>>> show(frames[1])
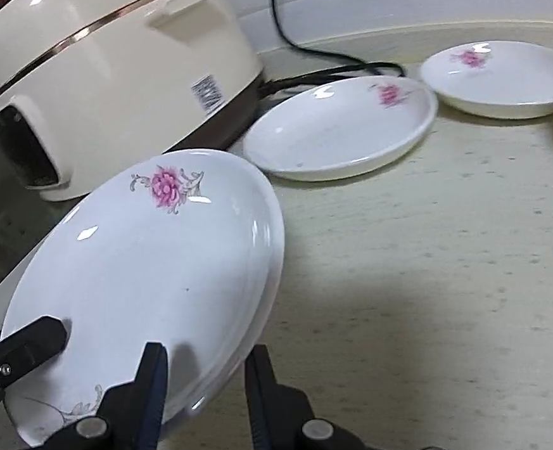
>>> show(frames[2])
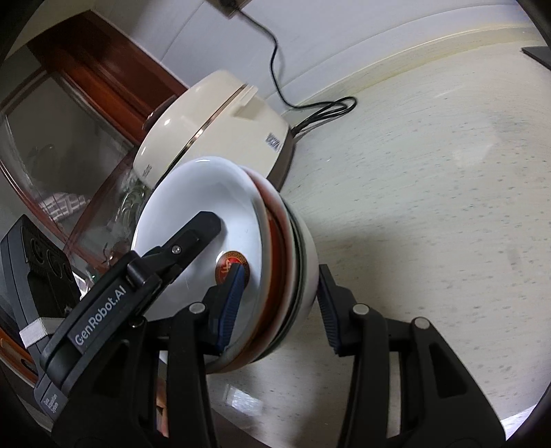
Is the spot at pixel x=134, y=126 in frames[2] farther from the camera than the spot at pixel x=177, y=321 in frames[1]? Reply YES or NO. YES
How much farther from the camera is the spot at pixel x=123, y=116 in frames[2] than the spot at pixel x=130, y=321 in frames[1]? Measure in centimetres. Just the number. 24.3
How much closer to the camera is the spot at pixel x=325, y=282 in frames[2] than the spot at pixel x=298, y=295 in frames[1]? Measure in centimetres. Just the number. 9.0
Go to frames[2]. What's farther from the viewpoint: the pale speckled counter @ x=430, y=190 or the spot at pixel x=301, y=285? pale speckled counter @ x=430, y=190
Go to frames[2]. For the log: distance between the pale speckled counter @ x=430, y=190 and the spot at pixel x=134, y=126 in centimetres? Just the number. 62.0
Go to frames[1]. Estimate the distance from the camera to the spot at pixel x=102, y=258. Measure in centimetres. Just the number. 18.8
